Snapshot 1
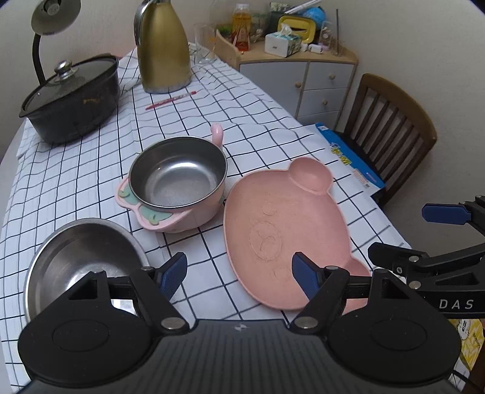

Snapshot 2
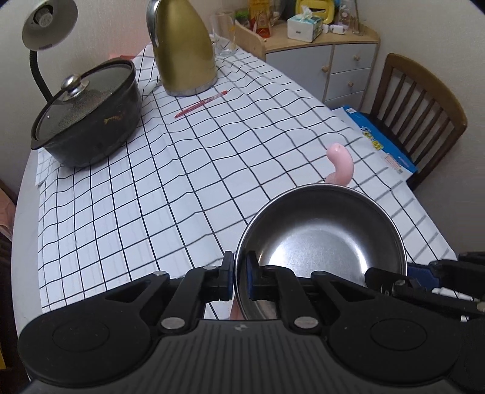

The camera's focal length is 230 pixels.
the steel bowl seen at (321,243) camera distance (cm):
17.1
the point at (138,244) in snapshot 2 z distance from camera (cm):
31.2
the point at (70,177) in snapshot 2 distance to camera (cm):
39.8
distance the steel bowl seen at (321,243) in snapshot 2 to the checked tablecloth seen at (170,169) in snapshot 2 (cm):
28.7
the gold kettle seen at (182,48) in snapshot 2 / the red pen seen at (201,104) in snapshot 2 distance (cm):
13.7
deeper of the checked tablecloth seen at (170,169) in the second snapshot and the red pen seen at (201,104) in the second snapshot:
red pen
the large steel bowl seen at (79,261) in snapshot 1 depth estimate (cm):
23.8
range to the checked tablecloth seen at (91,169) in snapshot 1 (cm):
35.5
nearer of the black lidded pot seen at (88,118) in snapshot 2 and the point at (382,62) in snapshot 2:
black lidded pot seen at (88,118) in snapshot 2
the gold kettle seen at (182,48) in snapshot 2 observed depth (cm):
39.3
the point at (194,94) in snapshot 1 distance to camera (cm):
51.4
